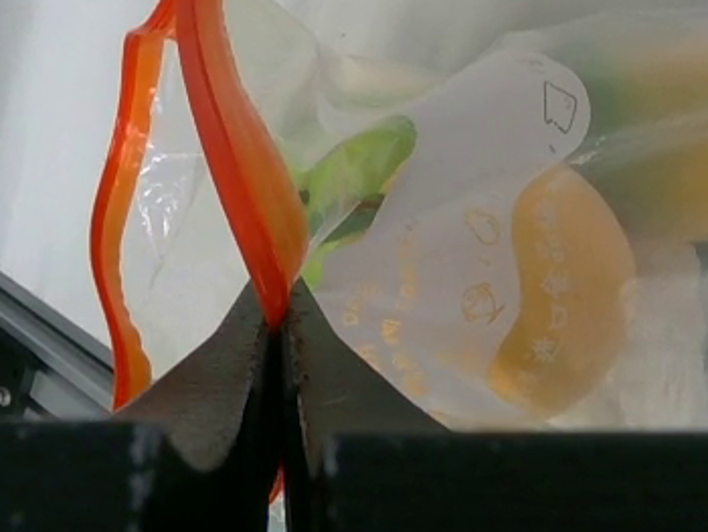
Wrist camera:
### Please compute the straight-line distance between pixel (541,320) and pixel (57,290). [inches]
roughly 15.2 inches

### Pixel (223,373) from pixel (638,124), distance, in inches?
roughly 10.9 inches

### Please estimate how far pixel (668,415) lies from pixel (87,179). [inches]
roughly 14.7 inches

